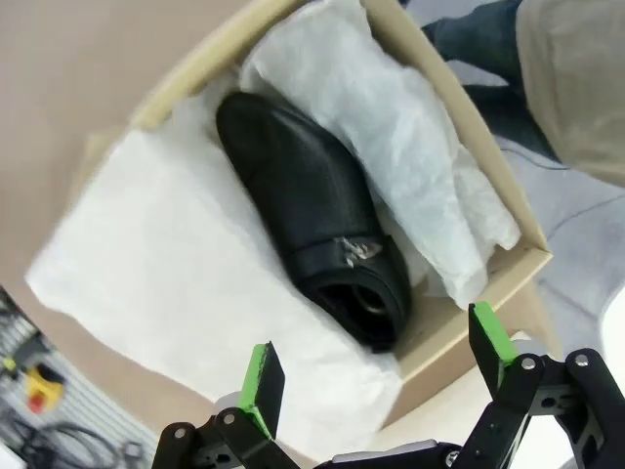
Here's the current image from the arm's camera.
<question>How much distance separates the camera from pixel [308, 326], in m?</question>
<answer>0.30 m.</answer>
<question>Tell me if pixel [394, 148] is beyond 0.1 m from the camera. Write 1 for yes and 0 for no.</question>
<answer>1</answer>
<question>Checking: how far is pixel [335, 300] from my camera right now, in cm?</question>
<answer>Its depth is about 31 cm.</answer>
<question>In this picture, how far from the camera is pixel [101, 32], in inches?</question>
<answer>Looks like 12 in.</answer>
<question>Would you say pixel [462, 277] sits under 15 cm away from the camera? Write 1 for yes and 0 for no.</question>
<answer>0</answer>
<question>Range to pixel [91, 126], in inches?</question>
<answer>That's 13 in.</answer>
